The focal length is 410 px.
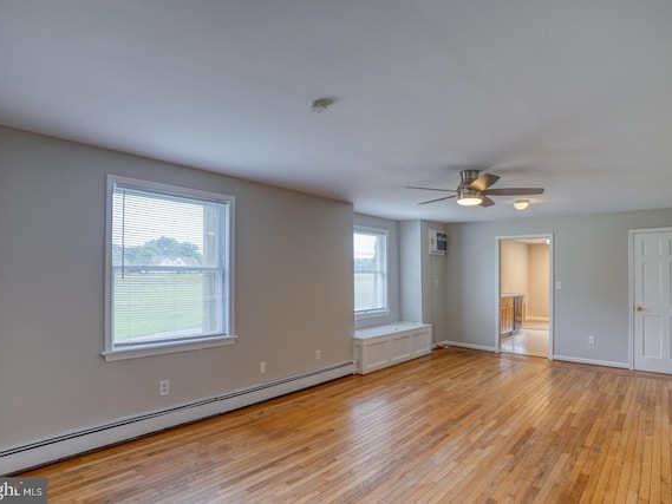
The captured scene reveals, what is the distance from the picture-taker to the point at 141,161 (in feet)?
11.5

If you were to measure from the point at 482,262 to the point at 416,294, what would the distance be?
136cm

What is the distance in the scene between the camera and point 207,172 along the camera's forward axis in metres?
3.98

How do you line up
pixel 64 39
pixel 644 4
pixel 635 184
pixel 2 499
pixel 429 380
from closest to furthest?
pixel 644 4, pixel 64 39, pixel 2 499, pixel 635 184, pixel 429 380

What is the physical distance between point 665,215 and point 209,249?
6086 mm

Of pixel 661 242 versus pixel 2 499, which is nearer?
pixel 2 499

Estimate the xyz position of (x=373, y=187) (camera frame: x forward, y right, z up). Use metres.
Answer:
(4.57, 0.42, 0.72)

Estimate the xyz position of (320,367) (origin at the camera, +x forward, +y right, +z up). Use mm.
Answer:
(5149, -189, -1447)

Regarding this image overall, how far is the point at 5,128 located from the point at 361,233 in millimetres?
4620

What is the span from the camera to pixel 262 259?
4493 millimetres

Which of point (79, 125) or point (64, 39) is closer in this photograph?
point (64, 39)

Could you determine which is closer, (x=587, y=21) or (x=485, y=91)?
(x=587, y=21)

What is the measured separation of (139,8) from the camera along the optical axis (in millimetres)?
1542

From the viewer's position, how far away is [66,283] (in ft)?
10.2

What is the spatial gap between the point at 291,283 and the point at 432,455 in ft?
7.87

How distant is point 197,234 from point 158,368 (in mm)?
1255

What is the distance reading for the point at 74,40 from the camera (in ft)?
5.78

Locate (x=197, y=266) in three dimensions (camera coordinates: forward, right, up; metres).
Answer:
(3.94, -1.31, -0.13)

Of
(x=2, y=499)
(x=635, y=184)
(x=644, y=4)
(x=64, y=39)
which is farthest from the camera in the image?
(x=635, y=184)

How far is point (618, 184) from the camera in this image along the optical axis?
13.9 feet

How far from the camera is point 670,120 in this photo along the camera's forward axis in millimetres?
2514

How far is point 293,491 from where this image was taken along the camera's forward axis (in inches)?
103

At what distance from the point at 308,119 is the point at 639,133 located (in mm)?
2224
